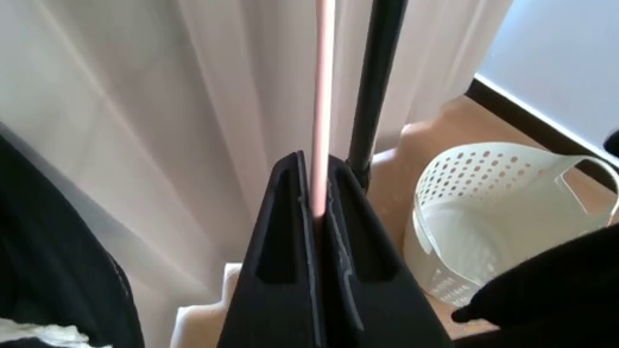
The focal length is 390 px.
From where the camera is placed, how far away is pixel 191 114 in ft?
1.900

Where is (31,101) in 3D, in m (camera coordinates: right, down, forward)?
(-0.295, -0.077, 0.391)

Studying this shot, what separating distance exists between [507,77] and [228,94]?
113.5cm

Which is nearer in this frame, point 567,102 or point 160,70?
point 160,70

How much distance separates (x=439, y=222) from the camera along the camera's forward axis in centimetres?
125.2

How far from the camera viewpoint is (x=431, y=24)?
3.026 ft

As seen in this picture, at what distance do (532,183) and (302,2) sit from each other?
83.0cm

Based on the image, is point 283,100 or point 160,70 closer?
point 160,70

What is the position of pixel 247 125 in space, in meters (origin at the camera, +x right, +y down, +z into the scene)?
(-0.118, -0.093, 0.737)

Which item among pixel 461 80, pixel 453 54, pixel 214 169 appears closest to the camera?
pixel 214 169

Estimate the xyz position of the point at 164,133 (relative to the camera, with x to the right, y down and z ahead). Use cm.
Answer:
(-23.3, -6.5, 61.1)

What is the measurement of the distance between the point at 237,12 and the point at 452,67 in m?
0.872

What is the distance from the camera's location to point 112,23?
0.424 m

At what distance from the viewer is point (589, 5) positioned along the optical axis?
42.48 inches

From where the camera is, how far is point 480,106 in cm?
154.1

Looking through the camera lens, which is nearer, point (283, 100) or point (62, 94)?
point (62, 94)

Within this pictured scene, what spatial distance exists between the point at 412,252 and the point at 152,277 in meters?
0.642

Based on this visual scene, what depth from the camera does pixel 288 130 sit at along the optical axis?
0.840m

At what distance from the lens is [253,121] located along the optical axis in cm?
76.6

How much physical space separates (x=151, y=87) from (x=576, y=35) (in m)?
1.180

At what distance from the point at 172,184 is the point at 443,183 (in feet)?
2.620

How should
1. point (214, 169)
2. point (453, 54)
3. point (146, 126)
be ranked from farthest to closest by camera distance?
1. point (453, 54)
2. point (214, 169)
3. point (146, 126)

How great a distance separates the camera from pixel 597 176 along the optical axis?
133.3 centimetres
